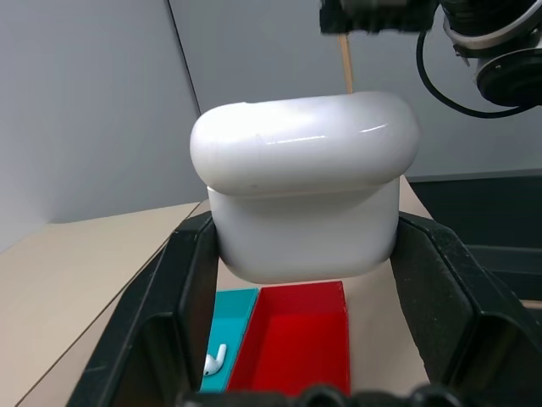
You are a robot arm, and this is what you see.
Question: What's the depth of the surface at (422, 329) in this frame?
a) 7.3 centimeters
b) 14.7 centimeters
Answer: a

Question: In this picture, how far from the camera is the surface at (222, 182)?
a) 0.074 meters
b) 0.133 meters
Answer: a

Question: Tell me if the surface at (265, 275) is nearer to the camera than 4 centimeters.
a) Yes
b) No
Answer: b

